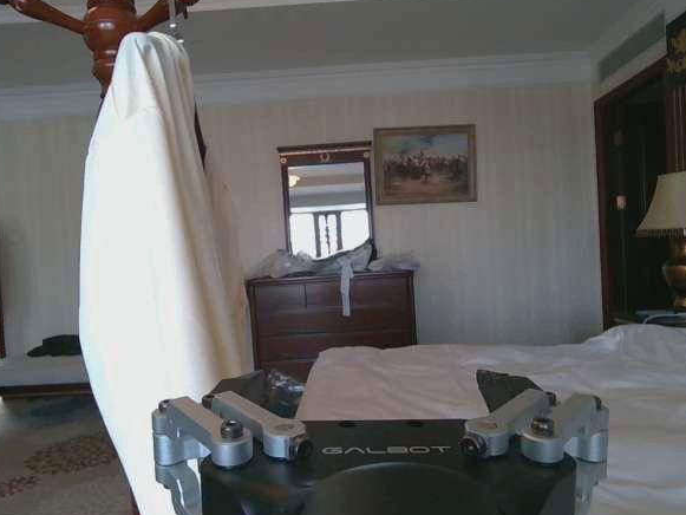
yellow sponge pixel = not visible
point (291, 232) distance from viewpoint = 3.73 m
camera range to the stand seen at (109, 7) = 0.71 m
